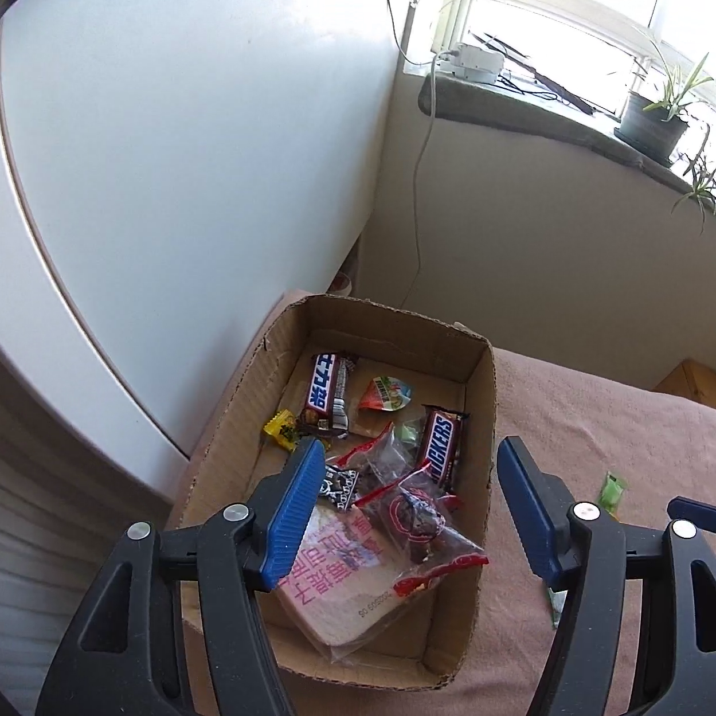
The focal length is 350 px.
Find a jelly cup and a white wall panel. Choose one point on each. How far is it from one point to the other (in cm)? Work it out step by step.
Jelly cup: at (386, 394), depth ≈ 27.5 cm
White wall panel: at (188, 142), depth ≈ 14.5 cm
Gap across the image ≈ 18.7 cm
Depth gap = 27.5 - 14.5 = 13.0 cm
Total distance = √(gap across the image² + depth gap²) = √(18.7² + 13.0²) = 22.8 cm
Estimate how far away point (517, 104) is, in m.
0.488
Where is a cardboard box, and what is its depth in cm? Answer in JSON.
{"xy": [478, 429], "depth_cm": 25.8}
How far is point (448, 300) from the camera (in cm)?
83.7
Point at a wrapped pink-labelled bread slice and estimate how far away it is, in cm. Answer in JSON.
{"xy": [337, 578], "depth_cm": 16.7}
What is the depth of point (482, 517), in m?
0.196
